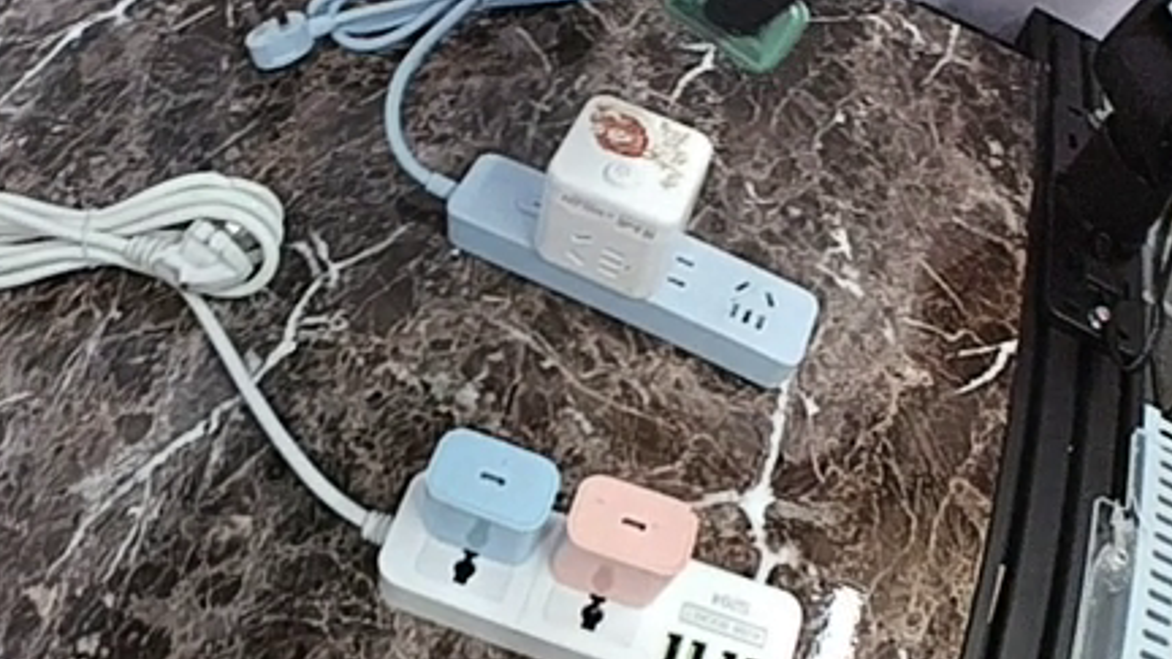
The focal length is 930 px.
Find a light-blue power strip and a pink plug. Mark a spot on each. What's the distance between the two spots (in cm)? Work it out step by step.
Light-blue power strip: at (717, 307), depth ≈ 39.3 cm
Pink plug: at (628, 543), depth ≈ 29.7 cm
Offset across the image ≈ 10.3 cm
Depth offset = 39.3 - 29.7 = 9.6 cm
Total distance = sqrt(offset across the image^2 + depth offset^2) = sqrt(10.3^2 + 9.6^2) = 14.1 cm
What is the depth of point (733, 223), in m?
0.454
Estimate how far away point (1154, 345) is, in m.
0.425
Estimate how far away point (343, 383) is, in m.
0.402
